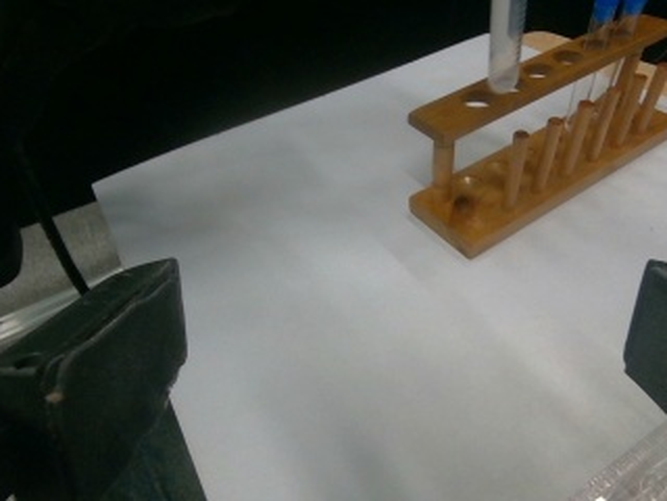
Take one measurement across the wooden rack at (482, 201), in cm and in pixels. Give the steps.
Real size ~ 20.7 cm
Edge pixels: (411, 198), (664, 85)
Size in pixels = sqrt((664 - 411)**2 + (198 - 85)**2) = 277 px
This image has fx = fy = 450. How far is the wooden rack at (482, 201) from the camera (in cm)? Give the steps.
Depth = focal length * real size / size in pixels = 450 * 20.7 / 277 = 33.6 cm
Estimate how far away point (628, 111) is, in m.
0.340
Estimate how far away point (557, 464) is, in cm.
21.2
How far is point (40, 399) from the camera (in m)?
0.053
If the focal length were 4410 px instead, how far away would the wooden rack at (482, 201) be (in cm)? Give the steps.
Depth = focal length * real size / size in pixels = 4410 * 20.7 / 277 = 329.6 cm
